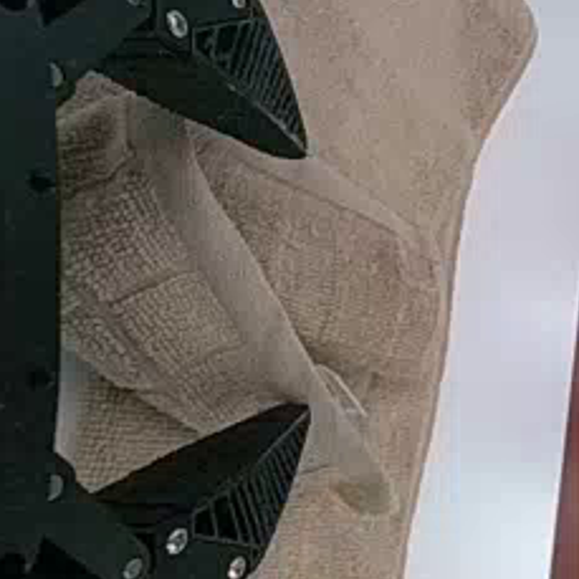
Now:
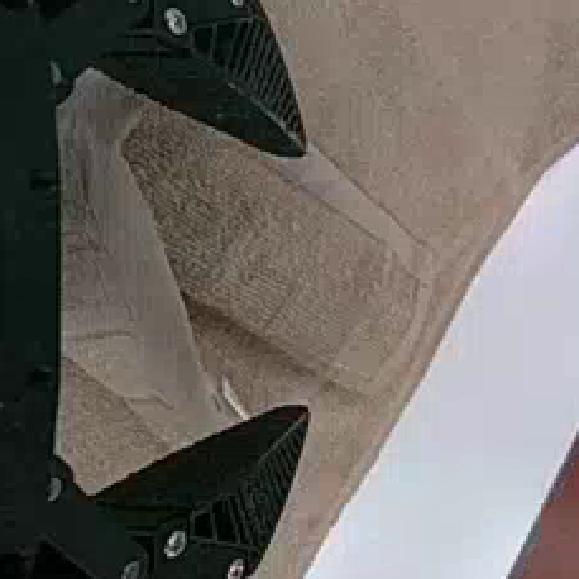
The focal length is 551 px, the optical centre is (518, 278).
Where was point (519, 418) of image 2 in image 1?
[525, 367]
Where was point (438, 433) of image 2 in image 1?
[467, 403]
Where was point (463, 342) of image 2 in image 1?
[463, 311]
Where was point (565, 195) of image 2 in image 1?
[502, 148]
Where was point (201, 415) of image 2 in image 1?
hidden
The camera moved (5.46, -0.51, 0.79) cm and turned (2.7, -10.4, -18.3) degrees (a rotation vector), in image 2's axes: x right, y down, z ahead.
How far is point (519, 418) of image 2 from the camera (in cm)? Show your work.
In image 1: (525, 367)
Lens distortion: small
Without the rotation = (525, 367) rotated by (-2.7, 10.4, 18.3) degrees = (592, 409)
Parallax in x = 592 − 519 = 73 px
Pixels from centre = 592 − 518 = 74 px
Depth = (focal length × move right − pixels from centre × move ahead) ÷ parallax = (551 × 5.46 − 74 × 0.79) ÷ 73 = (3008.46 − 58.46) ÷ 73 = 2950 ÷ 73 = 40.4 cm
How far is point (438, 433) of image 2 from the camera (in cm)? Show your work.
In image 1: (467, 403)
Lens distortion: small
Without the rotation = (467, 403) rotated by (-2.7, 10.4, 18.3) degrees = (525, 423)
Parallax in x = 525 − 438 = 87 px
Pixels from centre = 525 − 518 = 7 px
Depth = (focal length × move right − pixels from centre × move ahead) ÷ parallax = (551 × 5.46 − 7 × 0.79) ÷ 87 = (3008.46 − 5.53) ÷ 87 = 3002.93 ÷ 87 = 34.5 cm
